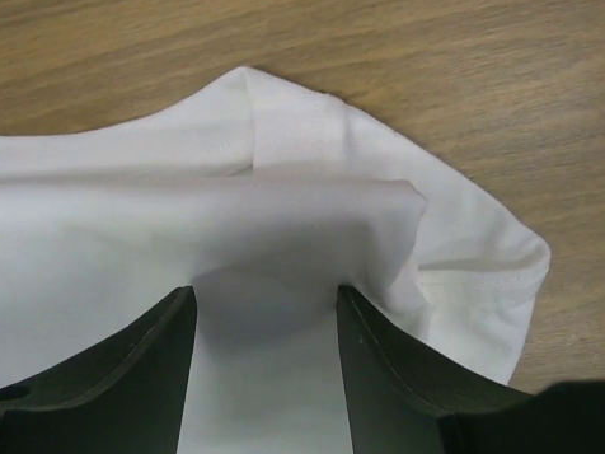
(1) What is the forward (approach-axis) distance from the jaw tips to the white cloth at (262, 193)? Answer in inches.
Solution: 1.1 inches
